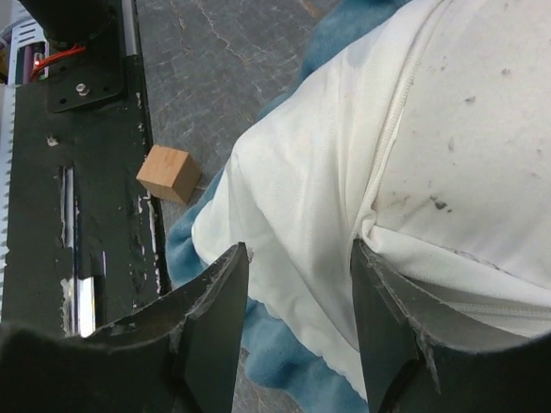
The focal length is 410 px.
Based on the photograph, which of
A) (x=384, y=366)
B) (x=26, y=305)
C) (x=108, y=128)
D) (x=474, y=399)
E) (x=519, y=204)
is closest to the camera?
(x=474, y=399)

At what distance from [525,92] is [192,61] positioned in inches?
12.18

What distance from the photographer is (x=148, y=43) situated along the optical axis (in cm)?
39.5

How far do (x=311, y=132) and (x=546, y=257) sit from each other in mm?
89

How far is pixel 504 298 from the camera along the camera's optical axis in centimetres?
12.4

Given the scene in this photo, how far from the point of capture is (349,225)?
5.76 inches

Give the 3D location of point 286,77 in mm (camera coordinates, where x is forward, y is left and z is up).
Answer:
(348, -10, 110)

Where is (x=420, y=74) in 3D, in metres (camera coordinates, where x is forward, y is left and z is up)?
(0.136, -0.050, 0.045)

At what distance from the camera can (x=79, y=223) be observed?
31.9 centimetres

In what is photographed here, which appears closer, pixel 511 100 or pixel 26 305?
pixel 511 100

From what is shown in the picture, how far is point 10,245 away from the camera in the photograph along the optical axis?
0.319m

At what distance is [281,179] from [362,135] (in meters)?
0.034

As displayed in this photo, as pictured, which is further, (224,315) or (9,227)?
(9,227)

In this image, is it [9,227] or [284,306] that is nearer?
[284,306]

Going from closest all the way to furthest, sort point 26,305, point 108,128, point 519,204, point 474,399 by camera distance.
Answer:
1. point 474,399
2. point 519,204
3. point 26,305
4. point 108,128

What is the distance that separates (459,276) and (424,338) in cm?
7.2

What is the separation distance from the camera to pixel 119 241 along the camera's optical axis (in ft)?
1.007

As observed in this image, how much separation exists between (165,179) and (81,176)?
0.093 meters

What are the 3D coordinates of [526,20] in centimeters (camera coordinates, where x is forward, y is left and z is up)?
(12.5, -8.1, 6.0)

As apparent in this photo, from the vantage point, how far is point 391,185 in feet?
0.457

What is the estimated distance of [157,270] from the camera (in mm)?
293

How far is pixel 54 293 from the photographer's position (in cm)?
29.6

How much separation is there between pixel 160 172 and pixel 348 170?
183 mm
